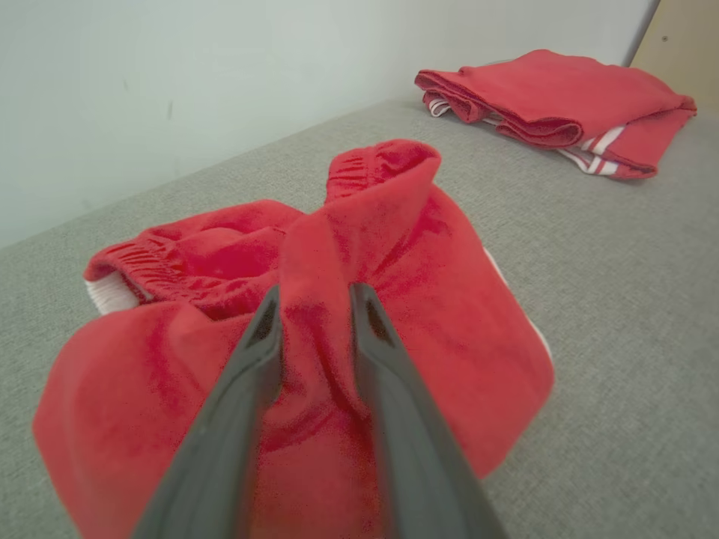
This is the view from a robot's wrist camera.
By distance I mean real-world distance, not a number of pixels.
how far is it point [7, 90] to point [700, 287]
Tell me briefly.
approx 53.1 centimeters

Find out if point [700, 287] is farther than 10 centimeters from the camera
yes

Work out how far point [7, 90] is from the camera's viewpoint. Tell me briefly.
Around 27.7 centimeters.

